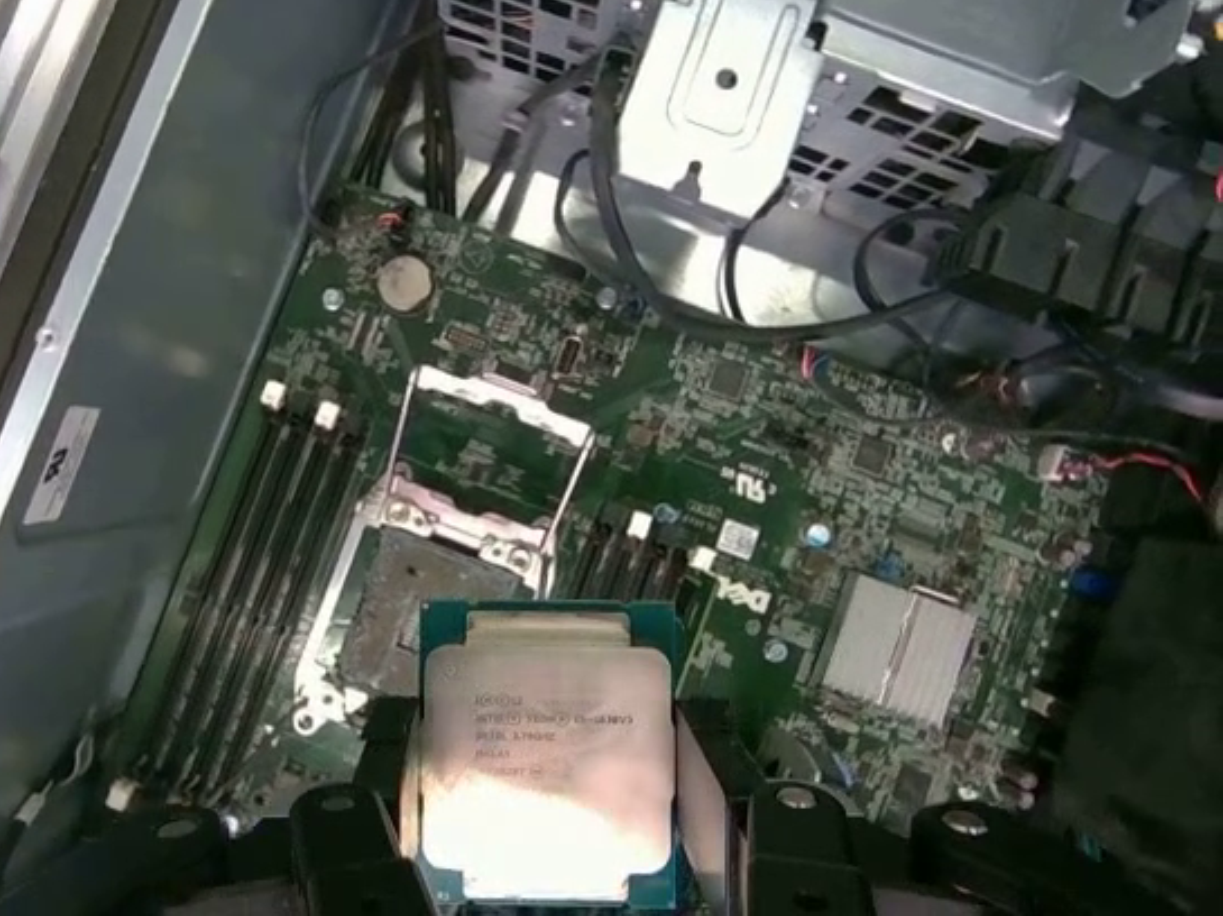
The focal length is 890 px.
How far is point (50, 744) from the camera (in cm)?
28.0
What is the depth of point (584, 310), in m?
0.328
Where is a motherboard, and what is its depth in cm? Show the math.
Location: (472, 423)
Edges: (218, 474), (1013, 763)
Size in the image = √((1013 − 218)² + (763 − 474)²) = 846 px
Actual size ≈ 30.3 cm
Distance from the camera = focal length × actual size / size in the image = 890 × 30.3 / 846 = 31.9 cm
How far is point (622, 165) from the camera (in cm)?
24.9
